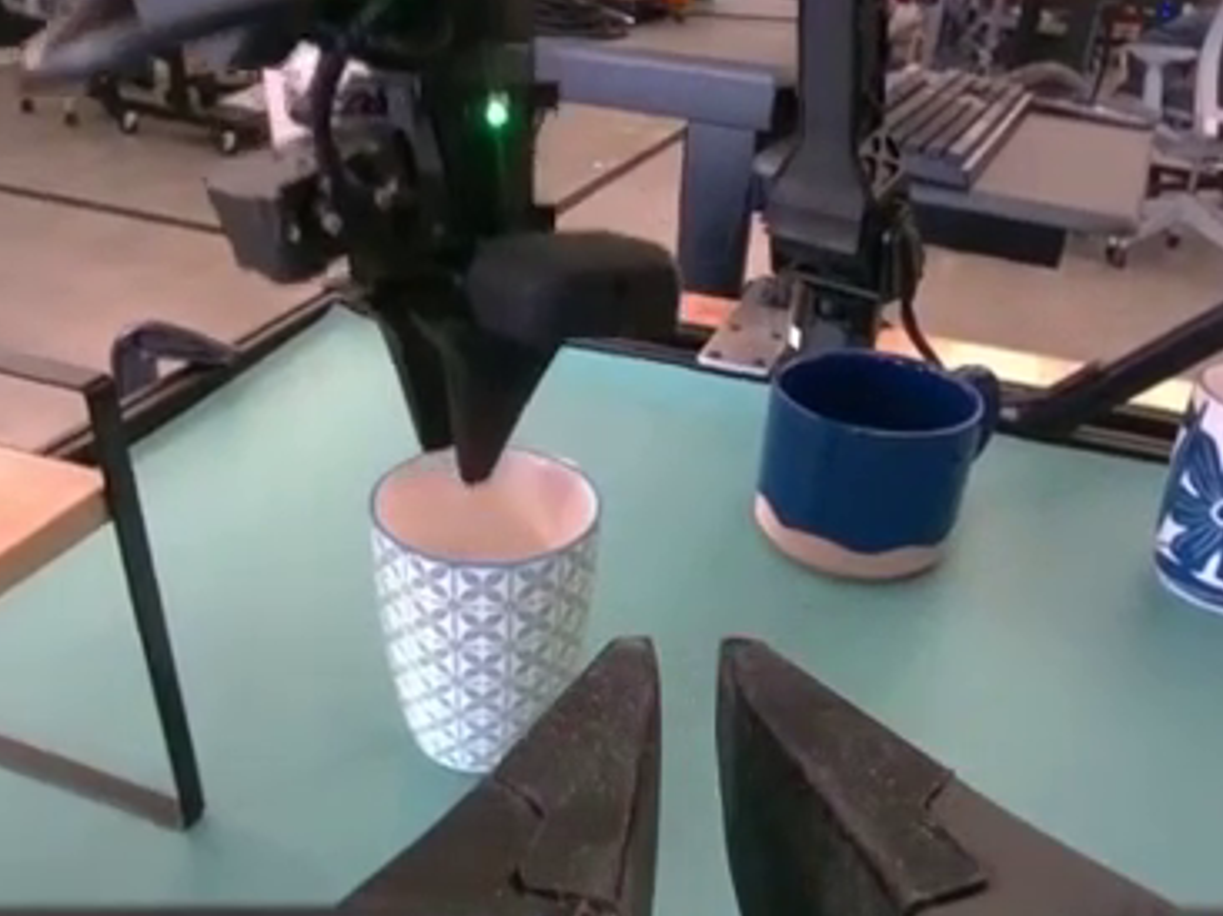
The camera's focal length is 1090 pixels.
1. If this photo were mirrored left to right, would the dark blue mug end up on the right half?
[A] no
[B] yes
[A] no
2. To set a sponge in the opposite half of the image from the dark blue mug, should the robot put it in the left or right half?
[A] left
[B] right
[A] left
